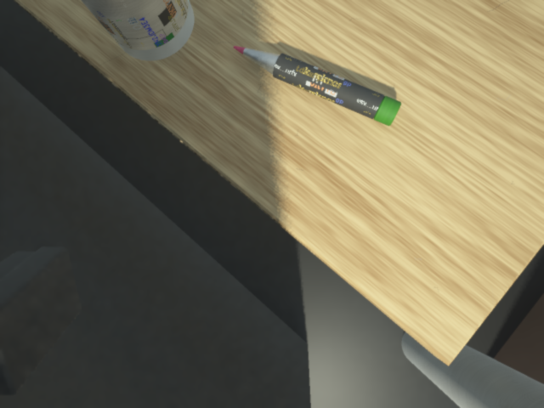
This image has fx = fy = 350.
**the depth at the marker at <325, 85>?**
25.6 cm.

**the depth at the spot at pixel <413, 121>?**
26.4 cm.

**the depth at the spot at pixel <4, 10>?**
105.8 cm.

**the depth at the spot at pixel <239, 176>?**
26.9 cm.

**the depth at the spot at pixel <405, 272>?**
24.7 cm.

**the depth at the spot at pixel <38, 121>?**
74.9 cm.

